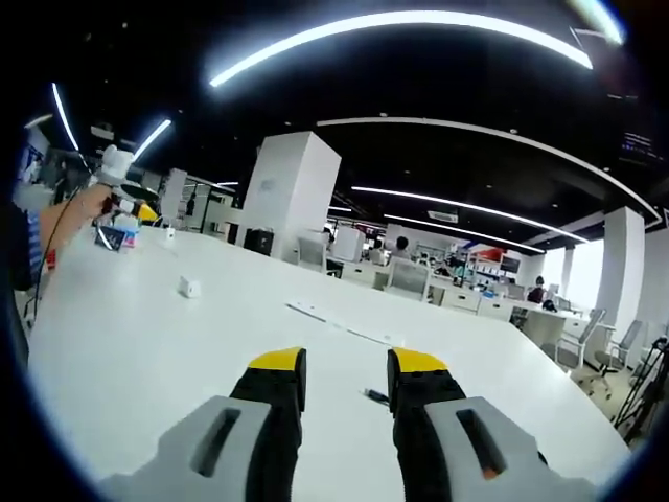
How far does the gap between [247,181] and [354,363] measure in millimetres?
4103

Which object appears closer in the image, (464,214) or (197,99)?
(197,99)

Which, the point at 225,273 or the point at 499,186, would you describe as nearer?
the point at 225,273

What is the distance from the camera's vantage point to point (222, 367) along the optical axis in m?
0.21

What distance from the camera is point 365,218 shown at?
197.61 inches

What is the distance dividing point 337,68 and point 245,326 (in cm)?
259.6

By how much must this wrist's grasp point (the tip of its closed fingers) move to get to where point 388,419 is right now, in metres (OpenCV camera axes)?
(0.035, 0.130, 0.066)

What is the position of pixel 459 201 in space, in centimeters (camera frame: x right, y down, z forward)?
(259.1, -123.1, 452.6)

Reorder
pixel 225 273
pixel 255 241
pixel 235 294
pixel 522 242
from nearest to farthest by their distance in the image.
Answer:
pixel 235 294
pixel 225 273
pixel 255 241
pixel 522 242

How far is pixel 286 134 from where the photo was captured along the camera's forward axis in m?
3.27

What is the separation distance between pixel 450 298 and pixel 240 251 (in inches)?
78.74

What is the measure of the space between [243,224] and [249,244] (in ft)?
2.27

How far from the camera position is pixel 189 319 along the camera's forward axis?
0.959 ft

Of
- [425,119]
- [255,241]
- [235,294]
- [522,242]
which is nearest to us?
[235,294]

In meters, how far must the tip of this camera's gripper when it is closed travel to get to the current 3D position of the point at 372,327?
0.40

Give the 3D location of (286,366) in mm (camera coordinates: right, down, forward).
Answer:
(-27, 49, 86)

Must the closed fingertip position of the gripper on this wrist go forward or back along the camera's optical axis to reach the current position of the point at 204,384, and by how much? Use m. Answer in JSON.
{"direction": "forward", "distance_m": 0.043}

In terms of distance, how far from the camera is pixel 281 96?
2.37 m

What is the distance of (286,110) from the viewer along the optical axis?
8.834 feet

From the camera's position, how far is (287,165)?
317.8cm

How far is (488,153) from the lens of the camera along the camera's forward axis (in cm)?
250.5

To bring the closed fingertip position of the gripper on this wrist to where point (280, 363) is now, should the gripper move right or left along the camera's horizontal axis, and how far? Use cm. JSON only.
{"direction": "left", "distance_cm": 4.1}

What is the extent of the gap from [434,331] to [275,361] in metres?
0.58

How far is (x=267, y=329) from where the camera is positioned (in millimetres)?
364

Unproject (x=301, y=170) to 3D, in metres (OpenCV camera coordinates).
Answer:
(-0.686, -1.266, 3.125)

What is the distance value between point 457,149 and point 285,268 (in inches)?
119.54

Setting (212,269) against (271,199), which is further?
(271,199)
